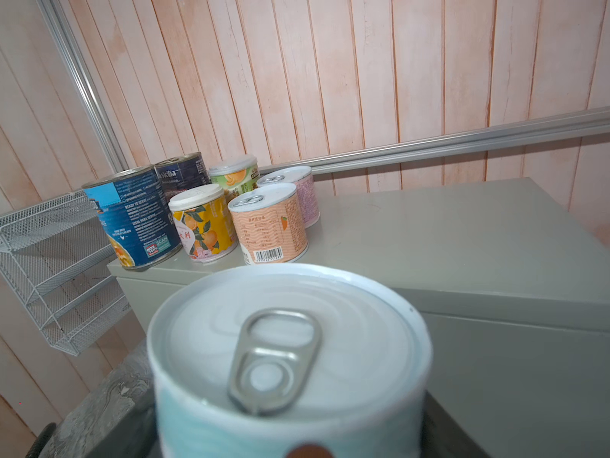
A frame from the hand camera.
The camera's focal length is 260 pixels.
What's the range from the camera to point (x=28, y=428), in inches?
21.2 inches

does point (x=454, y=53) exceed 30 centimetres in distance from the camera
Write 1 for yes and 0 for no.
1

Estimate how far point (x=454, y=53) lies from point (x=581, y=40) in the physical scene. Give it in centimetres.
15.2 centimetres

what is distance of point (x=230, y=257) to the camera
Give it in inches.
11.7 inches

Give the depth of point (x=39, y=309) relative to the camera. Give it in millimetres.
526 millimetres

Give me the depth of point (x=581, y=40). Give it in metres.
0.397 metres

